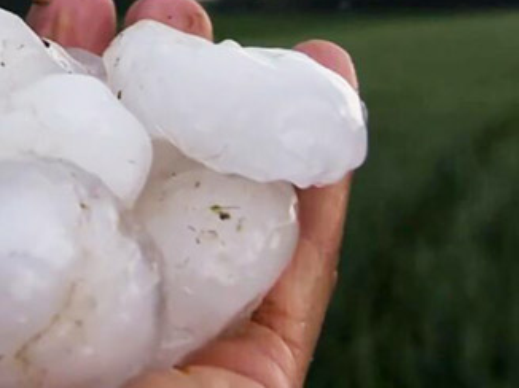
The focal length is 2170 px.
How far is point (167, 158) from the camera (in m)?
0.41
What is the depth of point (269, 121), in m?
0.38
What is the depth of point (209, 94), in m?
0.39
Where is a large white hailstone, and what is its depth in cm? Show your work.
Location: (241, 104)
Endpoints: (104, 56), (365, 151)
Apparent size = √((365 - 104)² + (151 - 56)²) = 278 px
Real size ≈ 5.0 cm
Distance from the camera = focal length · real size / apparent size = 2170 · 5.0 / 278 = 39.0 cm
